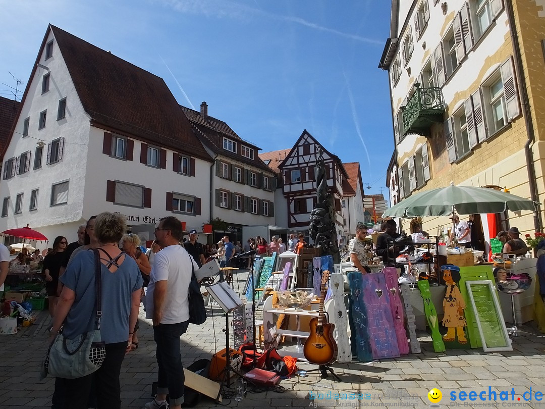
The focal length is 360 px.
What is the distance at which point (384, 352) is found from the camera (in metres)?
4.98

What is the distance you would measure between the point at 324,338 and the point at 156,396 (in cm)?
194

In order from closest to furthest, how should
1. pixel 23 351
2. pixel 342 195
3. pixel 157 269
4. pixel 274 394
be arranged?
1. pixel 157 269
2. pixel 274 394
3. pixel 23 351
4. pixel 342 195

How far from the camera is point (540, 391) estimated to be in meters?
3.65

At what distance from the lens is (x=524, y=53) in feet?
29.7

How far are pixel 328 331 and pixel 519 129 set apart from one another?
807 centimetres

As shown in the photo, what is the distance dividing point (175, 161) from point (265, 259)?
16.5m

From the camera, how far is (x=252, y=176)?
107 ft

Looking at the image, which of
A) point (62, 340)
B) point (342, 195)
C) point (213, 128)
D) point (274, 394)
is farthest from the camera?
point (342, 195)

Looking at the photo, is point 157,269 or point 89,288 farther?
point 157,269

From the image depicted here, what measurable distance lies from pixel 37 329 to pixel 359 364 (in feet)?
21.9

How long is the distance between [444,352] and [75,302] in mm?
4867

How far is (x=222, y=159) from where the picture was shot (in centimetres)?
2894

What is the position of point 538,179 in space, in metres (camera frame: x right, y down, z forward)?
(6.22, -0.59, 8.48)

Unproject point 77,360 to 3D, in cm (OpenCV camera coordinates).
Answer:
(-126, 100, 234)

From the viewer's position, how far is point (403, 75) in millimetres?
18078

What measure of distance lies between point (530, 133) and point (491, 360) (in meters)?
6.40

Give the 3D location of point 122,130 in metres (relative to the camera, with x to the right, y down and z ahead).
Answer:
(-8.82, -4.37, 21.27)

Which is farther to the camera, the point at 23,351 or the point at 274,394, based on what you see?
the point at 23,351

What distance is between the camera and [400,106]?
1591 cm

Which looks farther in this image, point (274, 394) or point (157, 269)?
point (274, 394)

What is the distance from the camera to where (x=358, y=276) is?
517 cm

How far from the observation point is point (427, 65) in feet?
49.4
